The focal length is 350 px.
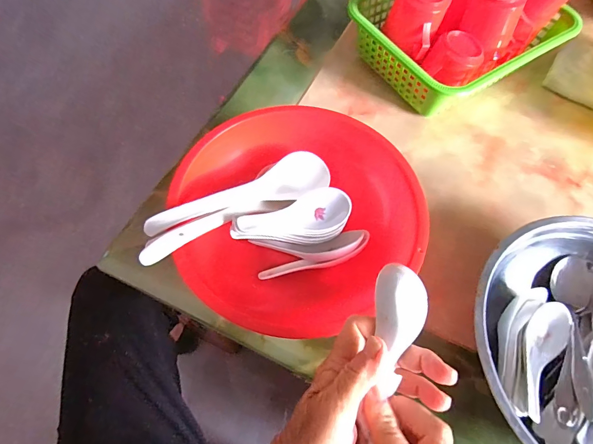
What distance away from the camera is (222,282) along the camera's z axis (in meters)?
0.339

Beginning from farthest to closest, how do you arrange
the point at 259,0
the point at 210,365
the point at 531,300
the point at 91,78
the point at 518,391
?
1. the point at 259,0
2. the point at 91,78
3. the point at 210,365
4. the point at 531,300
5. the point at 518,391

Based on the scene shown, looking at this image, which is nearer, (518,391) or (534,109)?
(518,391)

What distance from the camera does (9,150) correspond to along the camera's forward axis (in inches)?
42.34

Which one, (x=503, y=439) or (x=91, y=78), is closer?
(x=503, y=439)

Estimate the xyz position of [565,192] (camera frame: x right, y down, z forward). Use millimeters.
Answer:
(360, -39, 471)

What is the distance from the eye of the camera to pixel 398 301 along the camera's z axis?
24.9 cm

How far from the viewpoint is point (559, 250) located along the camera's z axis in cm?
39.5

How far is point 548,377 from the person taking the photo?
34.1cm

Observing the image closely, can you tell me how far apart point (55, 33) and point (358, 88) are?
117.5 cm

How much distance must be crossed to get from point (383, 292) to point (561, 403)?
22.7 centimetres

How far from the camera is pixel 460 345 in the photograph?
0.368 metres

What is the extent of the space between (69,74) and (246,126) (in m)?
1.082

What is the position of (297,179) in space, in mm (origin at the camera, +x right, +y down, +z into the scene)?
(1, -48, 405)

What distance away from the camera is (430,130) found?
500mm

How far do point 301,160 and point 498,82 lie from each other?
0.375m

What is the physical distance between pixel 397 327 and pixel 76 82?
4.290ft

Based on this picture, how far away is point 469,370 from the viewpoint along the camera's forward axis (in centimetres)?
35.4

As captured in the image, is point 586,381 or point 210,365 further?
point 210,365

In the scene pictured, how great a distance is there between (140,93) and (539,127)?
1.125 m

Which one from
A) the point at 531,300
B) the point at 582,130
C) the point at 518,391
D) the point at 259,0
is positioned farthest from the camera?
the point at 259,0

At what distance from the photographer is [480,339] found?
313 mm

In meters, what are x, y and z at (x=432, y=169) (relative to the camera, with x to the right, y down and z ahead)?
(0.182, -0.070, 0.469)
